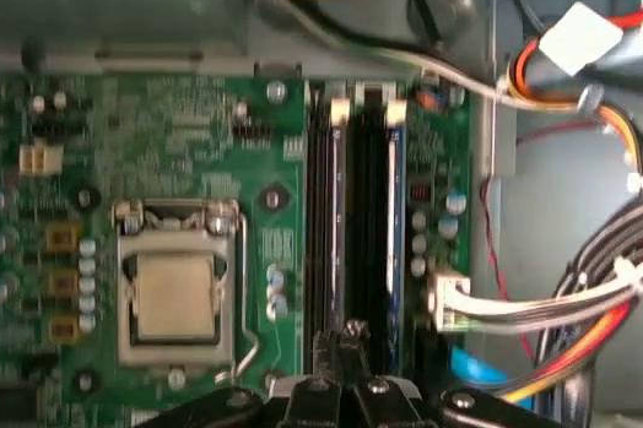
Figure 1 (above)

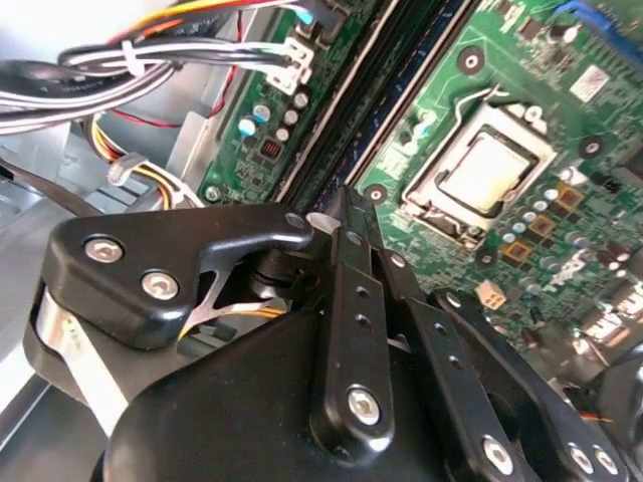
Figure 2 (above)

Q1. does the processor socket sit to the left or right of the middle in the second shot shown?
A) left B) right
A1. B

